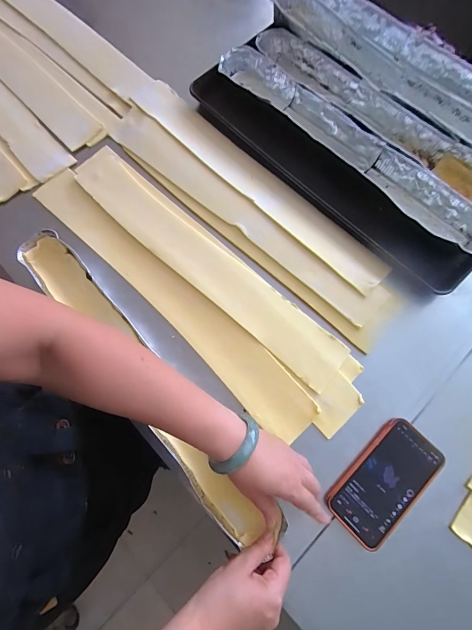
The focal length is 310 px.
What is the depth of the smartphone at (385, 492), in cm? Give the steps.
Edges: (423, 435), (345, 528)
Actual span across the line of sight ≈ 16.3 cm
Span in the image = √((423 − 345)² + (528 − 435)²) = 121 px
Depth = focal length × actual span ÷ span in the image = 310 × 16.3 ÷ 121 = 41.8 cm
